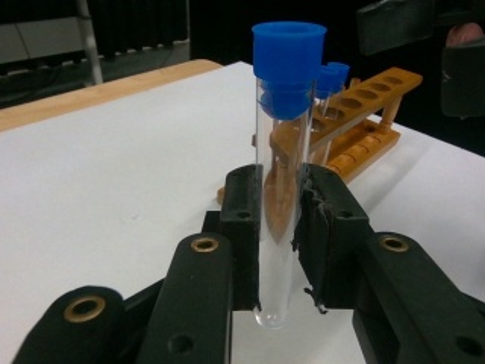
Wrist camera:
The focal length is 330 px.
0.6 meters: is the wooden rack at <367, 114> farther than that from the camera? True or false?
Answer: false
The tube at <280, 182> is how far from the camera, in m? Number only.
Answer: 0.077
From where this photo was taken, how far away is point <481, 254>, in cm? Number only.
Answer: 27.3
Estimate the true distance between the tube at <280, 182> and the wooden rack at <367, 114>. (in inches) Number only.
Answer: 9.4
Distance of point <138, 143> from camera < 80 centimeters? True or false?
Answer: true
